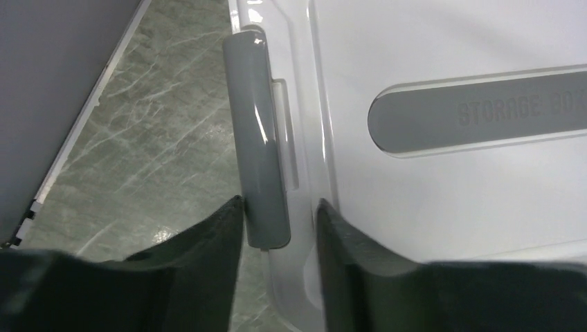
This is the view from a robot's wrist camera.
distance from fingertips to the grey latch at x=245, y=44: 8 cm
